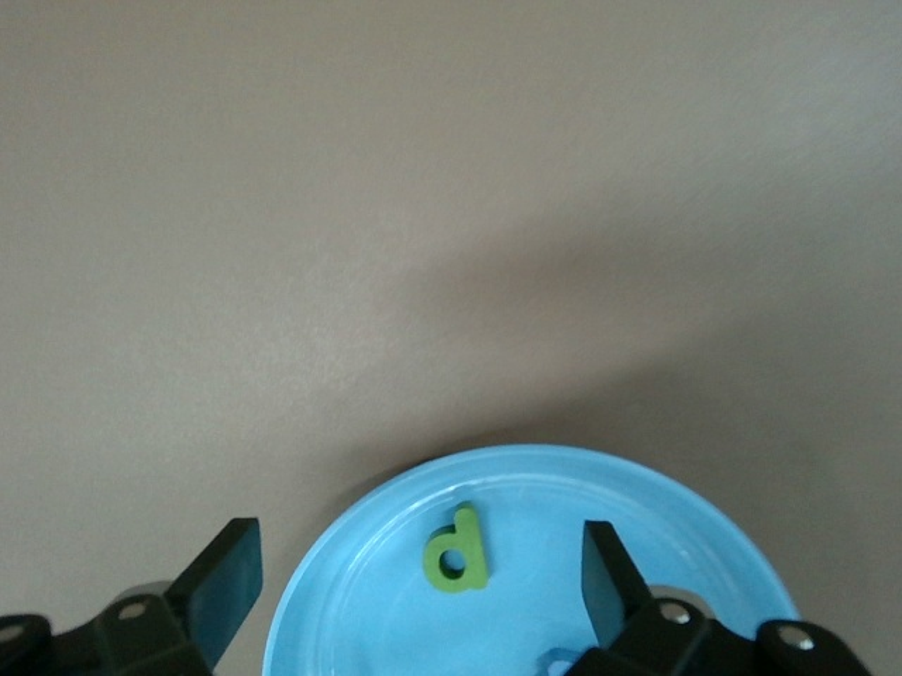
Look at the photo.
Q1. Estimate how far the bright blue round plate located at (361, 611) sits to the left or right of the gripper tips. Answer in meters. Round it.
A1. left by 0.03 m

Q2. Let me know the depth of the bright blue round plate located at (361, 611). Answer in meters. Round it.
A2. 0.22 m

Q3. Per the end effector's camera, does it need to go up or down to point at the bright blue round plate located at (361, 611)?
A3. down

